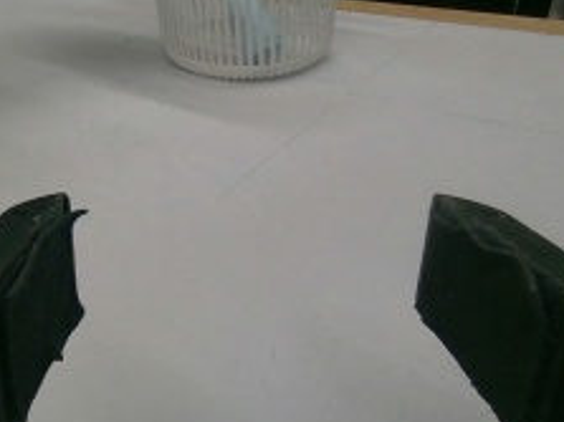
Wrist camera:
Tell me the distance from the viewpoint to the white table at pixel (276,168). (in cm) Format: JSON
Answer:
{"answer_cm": 27.9}
The spot at pixel (552,334) — depth (cm)? Format: JSON
Answer:
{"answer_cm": 7.6}
Which is the far one, the spot at pixel (337,332) or the spot at pixel (355,238)? Format: JSON
Answer:
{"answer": "spot at pixel (355,238)"}
Please tell me the depth of the spot at pixel (378,276) as seen from the camera. (in cm) Format: JSON
Answer:
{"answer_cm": 21.5}
Which one is farther, camera-wise: the spot at pixel (557,395) or the spot at pixel (77,355)? Format: JSON
Answer:
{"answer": "spot at pixel (77,355)"}
distance from camera to the spot at pixel (355,342) (cm)? Format: JSON
Answer:
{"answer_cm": 18.9}
